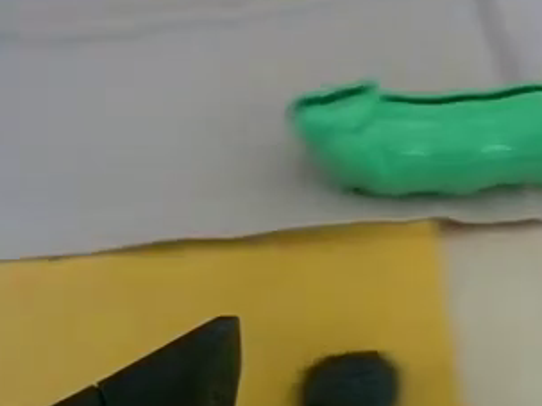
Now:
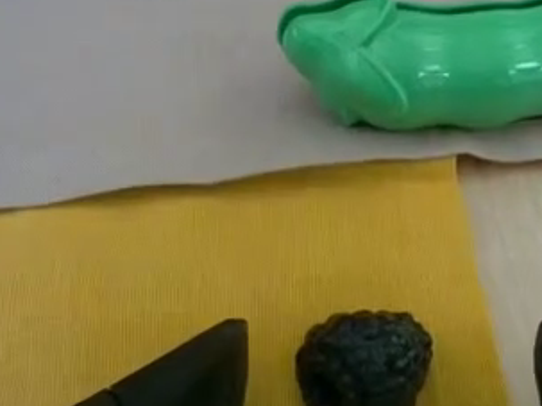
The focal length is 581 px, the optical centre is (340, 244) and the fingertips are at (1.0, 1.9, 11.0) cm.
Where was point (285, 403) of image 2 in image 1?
out of view
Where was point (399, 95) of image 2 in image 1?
[386, 170]
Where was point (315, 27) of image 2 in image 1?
[319, 115]
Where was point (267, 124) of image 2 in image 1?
[275, 189]
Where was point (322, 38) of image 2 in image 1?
[324, 124]
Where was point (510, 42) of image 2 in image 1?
[481, 127]
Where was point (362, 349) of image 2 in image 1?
[347, 382]
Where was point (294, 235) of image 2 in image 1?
[296, 283]
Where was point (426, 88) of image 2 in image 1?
[408, 164]
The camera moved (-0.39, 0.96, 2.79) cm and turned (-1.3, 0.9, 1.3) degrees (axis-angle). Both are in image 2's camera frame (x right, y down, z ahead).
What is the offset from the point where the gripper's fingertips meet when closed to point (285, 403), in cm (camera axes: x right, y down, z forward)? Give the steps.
Same point in image 1: out of view, so can't triangulate
Depth ≈ 11.3 cm
Right of the camera = (x − centre x) × depth ÷ focal length = (285 − 340) × 11.3 ÷ 581 = -1.1 cm
Down from the camera = (y − centre y) × depth ÷ focal length = (403 − 244) × 11.3 ÷ 581 = 3.1 cm
Offset = (right, down, depth) − fingertips = (-1.1, 3.1, 11.3) − (1.0, 1.9, 11.0) = (-2.1, 1.2, 0.3) cm
Would closing now pinch that exact spot? maybe
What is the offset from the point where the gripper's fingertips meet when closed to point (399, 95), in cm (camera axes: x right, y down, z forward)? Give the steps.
Same point in image 1: (386, 170)
Lens distortion: small
Corrected for the turn = (386, 170) rotated by (1.3, -0.9, -1.3) degrees = (375, 156)
Parallax in y = 156 − 95 = 61 px
Pixels from centre = 156 − 244 = -88 px
Depth = (focal length × move down − pixels from centre × move ahead) ÷ parallax = (581 × 0.96 − (-88) × 2.79) ÷ 61 = (557.76 − (-245.52)) ÷ 61 = 803.28 ÷ 61 = 13.2 cm
Right of the camera = (x − centre x) × depth ÷ focal length = (399 − 340) × 13.2 ÷ 581 = 1.3 cm
Down from the camera = (y − centre y) × depth ÷ focal length = (95 − 244) × 13.2 ÷ 581 = -3.4 cm
Offset = (right, down, depth) − fingertips = (1.3, -3.4, 13.2) − (1.0, 1.9, 11.0) = (0.3, -5.3, 2.2) cm
Would closing now pinch that exact spot? no
